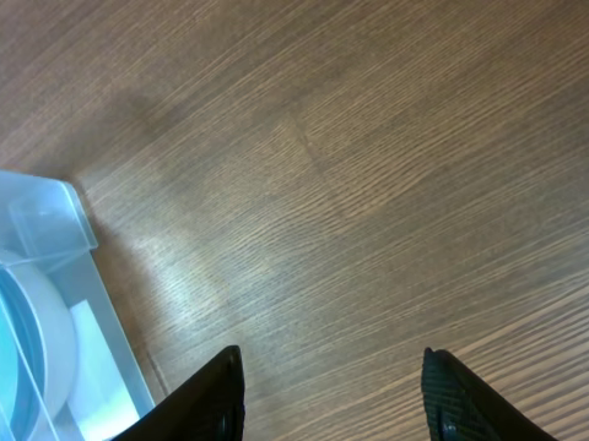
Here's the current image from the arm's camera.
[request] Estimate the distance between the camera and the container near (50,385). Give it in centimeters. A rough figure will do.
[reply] 30 centimeters
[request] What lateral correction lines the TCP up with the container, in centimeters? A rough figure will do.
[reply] left: 23 centimeters
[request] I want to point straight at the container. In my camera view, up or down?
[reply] down
